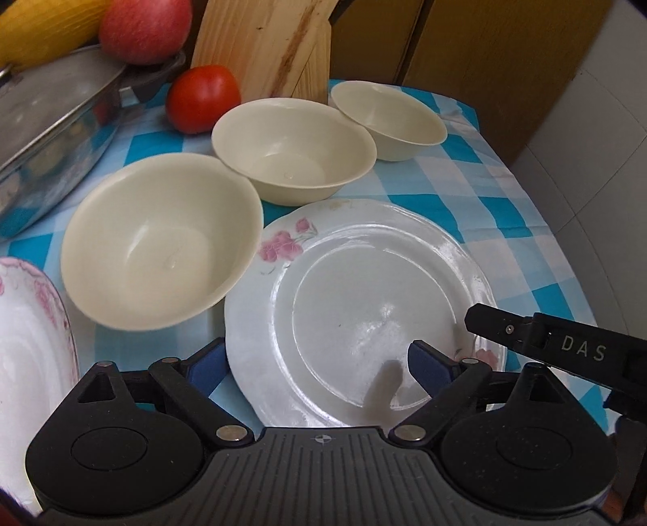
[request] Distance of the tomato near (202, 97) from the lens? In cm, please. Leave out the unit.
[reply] 20.4
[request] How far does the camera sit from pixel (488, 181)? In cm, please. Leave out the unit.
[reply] 29.7
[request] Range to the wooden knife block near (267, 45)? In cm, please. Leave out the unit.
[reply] 21.4
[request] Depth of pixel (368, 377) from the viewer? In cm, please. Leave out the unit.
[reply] 15.5
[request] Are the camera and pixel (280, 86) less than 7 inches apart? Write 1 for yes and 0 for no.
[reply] 0
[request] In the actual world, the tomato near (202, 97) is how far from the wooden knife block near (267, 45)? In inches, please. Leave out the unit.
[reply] 3.1
